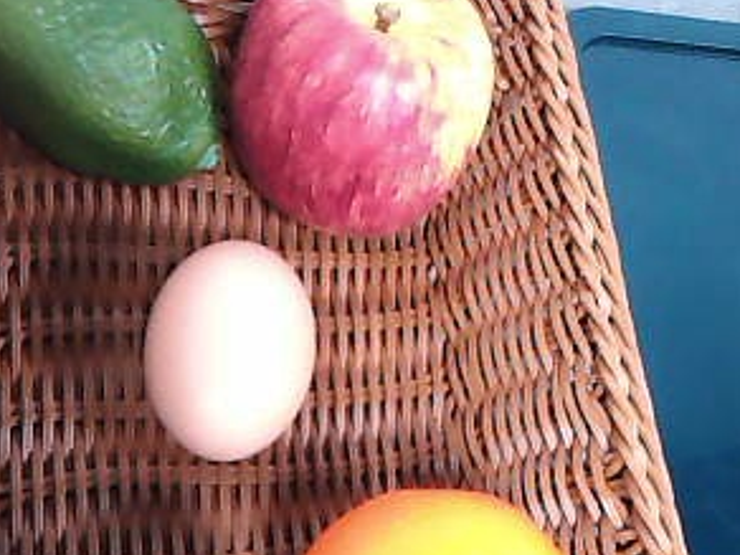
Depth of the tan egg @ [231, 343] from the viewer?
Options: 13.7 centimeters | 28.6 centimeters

28.6 centimeters

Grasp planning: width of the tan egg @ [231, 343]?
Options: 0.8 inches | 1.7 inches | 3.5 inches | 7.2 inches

1.7 inches

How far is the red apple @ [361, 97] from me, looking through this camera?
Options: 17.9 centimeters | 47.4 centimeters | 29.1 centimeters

29.1 centimeters

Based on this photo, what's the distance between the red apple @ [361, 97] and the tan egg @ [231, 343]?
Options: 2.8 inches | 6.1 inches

2.8 inches

